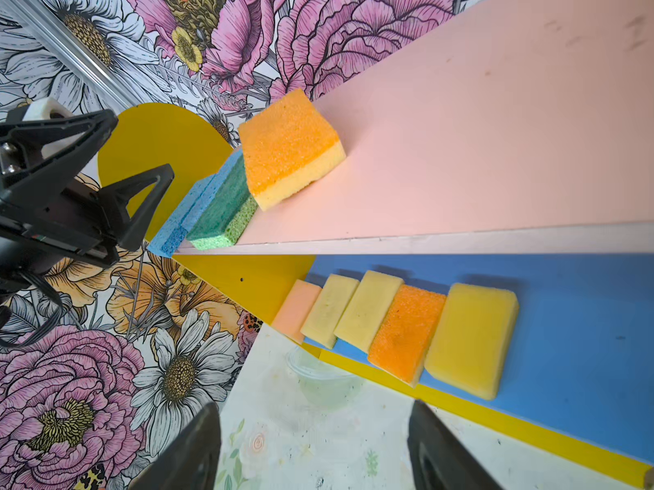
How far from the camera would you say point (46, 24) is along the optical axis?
53.3cm

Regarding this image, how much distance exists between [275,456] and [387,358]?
375 millimetres

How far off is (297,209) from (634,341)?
32.1 centimetres

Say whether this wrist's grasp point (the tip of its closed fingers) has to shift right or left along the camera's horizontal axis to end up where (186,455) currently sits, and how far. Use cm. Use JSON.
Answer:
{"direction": "left", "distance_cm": 2.9}

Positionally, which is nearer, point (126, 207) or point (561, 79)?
point (561, 79)

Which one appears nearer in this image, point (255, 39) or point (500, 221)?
point (500, 221)

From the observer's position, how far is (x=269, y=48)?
438 millimetres

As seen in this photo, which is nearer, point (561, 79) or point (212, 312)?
point (561, 79)

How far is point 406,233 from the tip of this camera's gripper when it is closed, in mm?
77

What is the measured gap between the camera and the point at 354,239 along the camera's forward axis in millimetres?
139

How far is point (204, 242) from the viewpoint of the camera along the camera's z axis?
0.779ft

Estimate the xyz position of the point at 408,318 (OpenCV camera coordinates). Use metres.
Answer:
(0.108, 0.094, 0.370)

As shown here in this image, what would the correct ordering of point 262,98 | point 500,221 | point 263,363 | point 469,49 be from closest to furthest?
point 500,221
point 469,49
point 262,98
point 263,363

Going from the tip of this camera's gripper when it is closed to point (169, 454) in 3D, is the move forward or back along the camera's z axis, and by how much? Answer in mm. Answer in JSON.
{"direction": "back", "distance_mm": 27}

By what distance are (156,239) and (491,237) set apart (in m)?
0.389

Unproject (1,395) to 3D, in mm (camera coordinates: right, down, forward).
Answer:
(-598, 257, 459)

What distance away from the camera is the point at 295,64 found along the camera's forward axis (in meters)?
0.441

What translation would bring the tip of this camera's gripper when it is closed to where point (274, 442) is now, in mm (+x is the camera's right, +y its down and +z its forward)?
(-107, 339, 469)

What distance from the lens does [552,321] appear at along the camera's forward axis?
0.983ft

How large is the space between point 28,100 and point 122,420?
0.655 meters

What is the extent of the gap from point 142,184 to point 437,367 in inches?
13.92

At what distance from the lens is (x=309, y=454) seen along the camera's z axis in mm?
505

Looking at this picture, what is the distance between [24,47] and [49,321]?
1.643 ft

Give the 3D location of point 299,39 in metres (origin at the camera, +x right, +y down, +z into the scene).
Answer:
(-0.042, -0.277, 0.411)

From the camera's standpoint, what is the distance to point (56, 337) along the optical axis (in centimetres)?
51.9

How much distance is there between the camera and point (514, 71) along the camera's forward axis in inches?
5.60

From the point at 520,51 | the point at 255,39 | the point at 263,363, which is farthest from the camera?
the point at 263,363
